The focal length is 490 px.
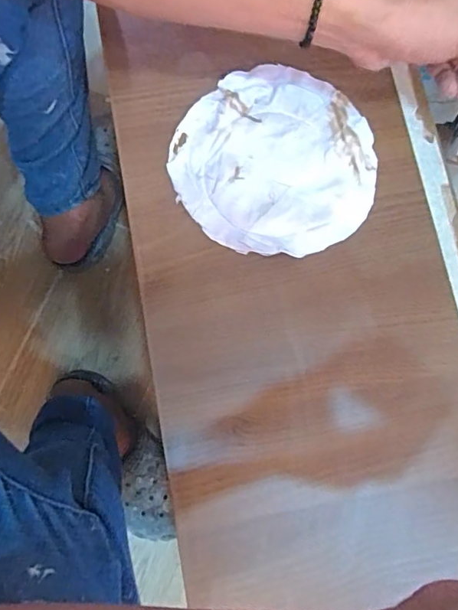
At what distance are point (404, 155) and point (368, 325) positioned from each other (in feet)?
0.554

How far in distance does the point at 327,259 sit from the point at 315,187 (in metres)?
0.066

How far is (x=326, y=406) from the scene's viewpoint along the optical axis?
16.32 inches

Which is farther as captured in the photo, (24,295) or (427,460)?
(24,295)

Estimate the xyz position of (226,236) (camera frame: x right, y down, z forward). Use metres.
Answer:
(-0.001, -0.062, 0.439)

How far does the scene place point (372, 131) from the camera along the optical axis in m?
0.456

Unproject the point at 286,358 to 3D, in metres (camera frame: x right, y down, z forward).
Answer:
(0.051, 0.046, 0.424)

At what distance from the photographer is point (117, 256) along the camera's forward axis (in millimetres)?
772

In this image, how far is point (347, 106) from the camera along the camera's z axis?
0.459m

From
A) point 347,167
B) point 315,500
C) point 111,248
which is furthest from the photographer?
point 111,248

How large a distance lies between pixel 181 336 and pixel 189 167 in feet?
0.507

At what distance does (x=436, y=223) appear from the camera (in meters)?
0.442

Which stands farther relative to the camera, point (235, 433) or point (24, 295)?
point (24, 295)

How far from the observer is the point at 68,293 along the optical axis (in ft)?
2.559

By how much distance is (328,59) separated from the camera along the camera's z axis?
1.549 ft

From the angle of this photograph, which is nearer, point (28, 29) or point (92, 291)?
point (28, 29)

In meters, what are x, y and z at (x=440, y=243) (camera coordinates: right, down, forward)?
(0.194, -0.058, 0.439)

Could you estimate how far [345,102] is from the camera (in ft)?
1.511

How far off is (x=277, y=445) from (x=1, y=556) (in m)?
0.216

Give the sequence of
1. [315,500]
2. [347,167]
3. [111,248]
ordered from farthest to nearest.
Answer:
[111,248] > [347,167] > [315,500]

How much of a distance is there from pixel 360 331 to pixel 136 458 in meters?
0.367

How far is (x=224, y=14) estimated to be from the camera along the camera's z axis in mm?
337

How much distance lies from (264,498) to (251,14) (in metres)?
0.370
